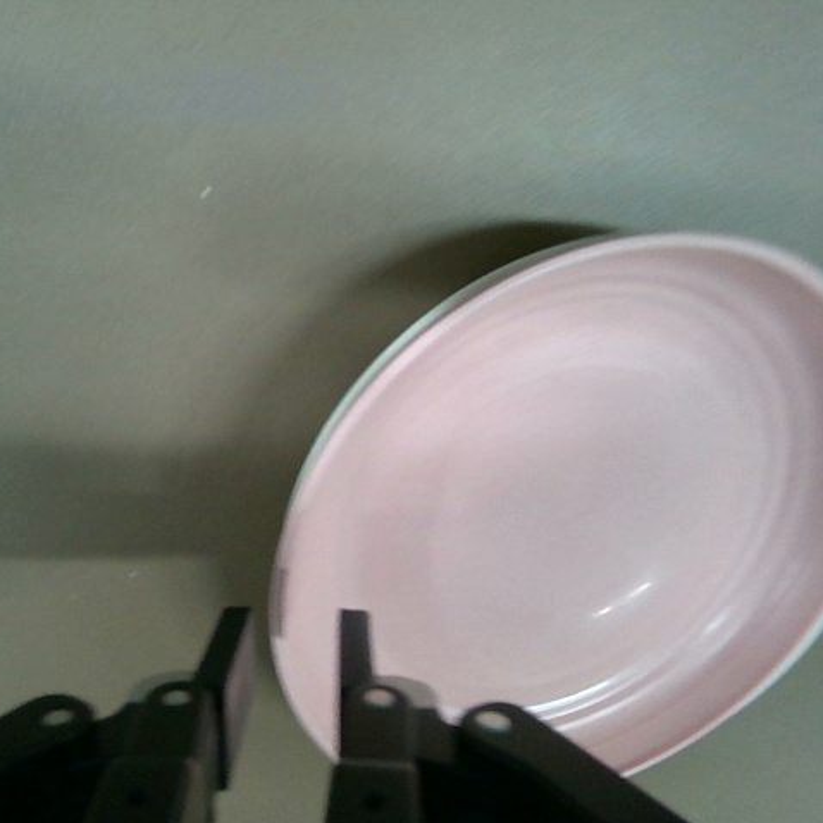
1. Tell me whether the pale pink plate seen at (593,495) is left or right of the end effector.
right
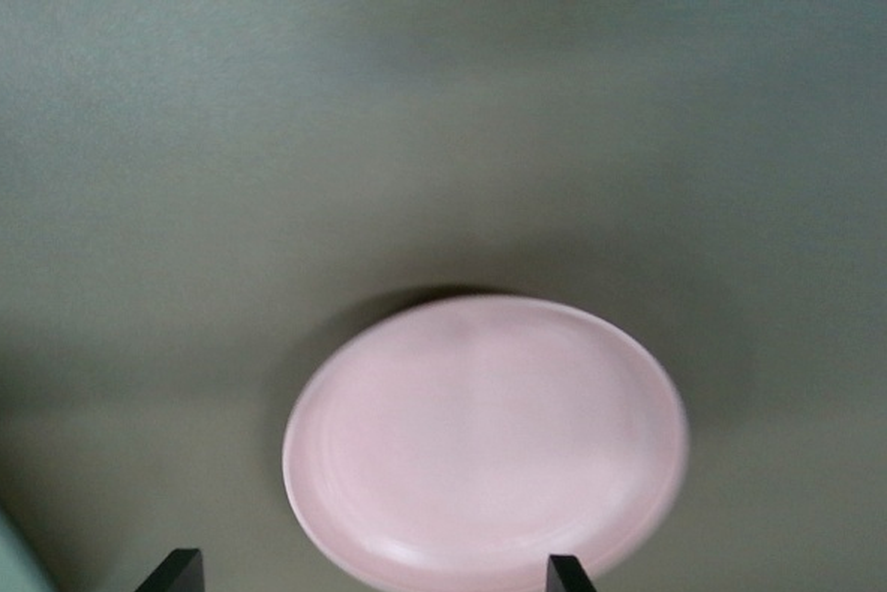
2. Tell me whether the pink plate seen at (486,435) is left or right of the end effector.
right
